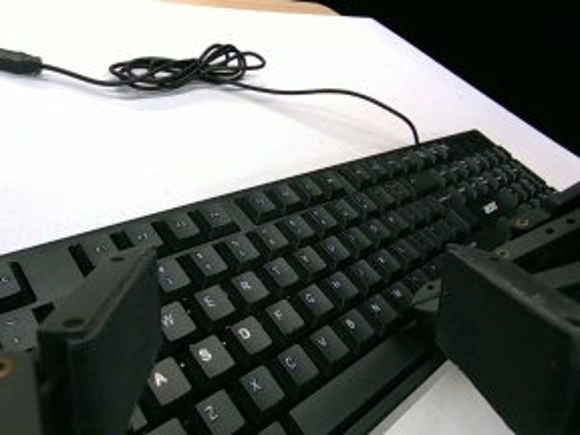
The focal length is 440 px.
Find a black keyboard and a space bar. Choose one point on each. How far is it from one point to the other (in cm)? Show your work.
Black keyboard: at (299, 256), depth ≈ 20.9 cm
Space bar: at (321, 417), depth ≈ 15.9 cm
Difference across the image ≈ 5.7 cm
Depth difference = 20.9 - 15.9 = 5.0 cm
Distance = sqrt(difference across the image^2 + depth difference^2) = sqrt(5.7^2 + 5.0^2) = 7.6 cm
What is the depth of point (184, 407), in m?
0.149
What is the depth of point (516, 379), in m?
0.079
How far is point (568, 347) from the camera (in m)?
0.067
